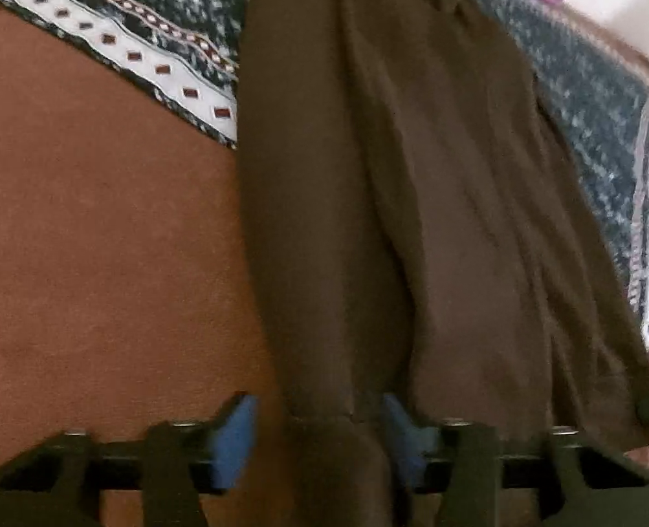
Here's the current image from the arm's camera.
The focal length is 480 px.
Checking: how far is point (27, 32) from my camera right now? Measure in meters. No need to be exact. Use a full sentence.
Relative to the camera, point (27, 32) sits at a depth of 0.20 m.
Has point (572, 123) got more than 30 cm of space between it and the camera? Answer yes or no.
Yes
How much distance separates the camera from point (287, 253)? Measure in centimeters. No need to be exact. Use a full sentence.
The camera is separated from point (287, 253) by 20 cm.
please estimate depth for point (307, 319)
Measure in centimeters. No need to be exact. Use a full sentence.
Point (307, 319) has a depth from the camera of 19 cm.
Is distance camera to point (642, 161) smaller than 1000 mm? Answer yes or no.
Yes
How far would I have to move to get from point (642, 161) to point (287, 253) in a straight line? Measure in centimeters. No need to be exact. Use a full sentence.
The 3D distance between point (642, 161) and point (287, 253) comes to 48 cm.
